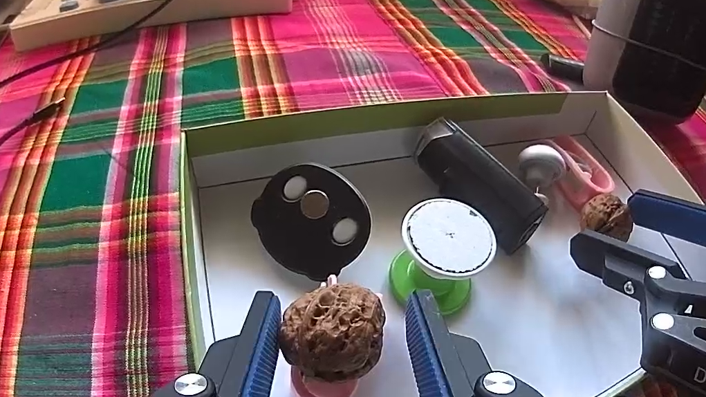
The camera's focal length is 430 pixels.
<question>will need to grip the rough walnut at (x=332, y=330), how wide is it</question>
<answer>Approximately 2.7 centimeters.</answer>
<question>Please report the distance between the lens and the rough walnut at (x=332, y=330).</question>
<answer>The camera is 10.4 centimeters from the rough walnut at (x=332, y=330).</answer>
